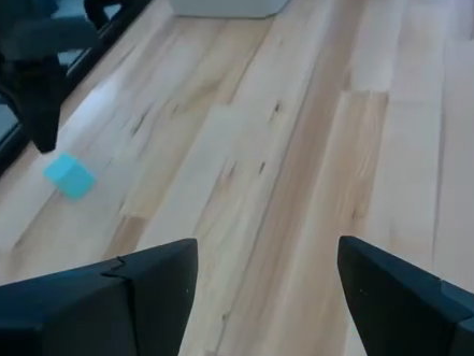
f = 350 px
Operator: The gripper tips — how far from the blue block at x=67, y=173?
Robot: Around 283 mm to the blue block at x=67, y=173.
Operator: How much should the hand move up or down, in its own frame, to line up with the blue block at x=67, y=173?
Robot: Move 41 mm down.
